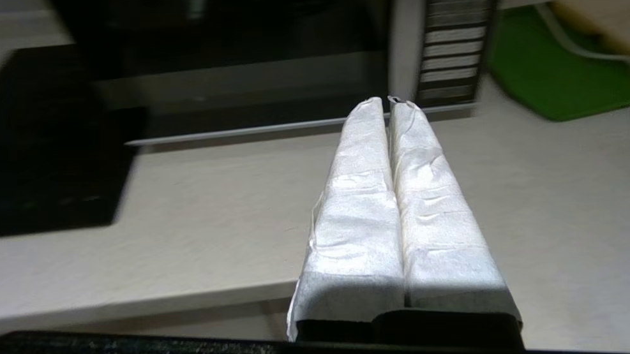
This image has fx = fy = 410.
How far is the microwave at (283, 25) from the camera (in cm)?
44.5
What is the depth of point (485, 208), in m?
0.485
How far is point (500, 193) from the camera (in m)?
0.496
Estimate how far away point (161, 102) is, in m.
0.512
